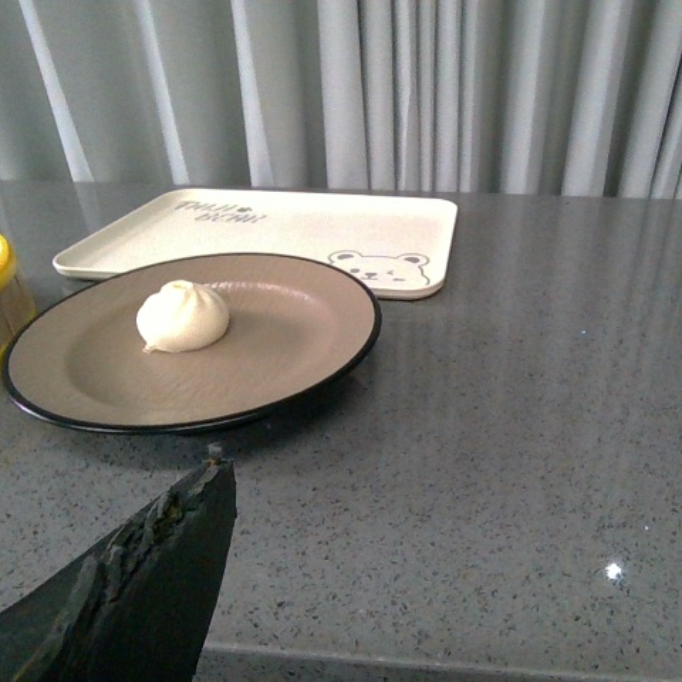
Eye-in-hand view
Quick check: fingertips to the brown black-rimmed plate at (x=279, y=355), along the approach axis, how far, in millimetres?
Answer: 245 millimetres
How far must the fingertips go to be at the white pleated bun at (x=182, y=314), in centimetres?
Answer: 31 centimetres
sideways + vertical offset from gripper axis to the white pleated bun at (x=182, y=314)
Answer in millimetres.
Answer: left: 154 millimetres, then down: 94 millimetres
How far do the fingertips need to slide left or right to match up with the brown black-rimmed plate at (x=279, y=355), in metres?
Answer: left: 0.09 metres
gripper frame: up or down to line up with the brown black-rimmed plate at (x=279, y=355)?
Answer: down
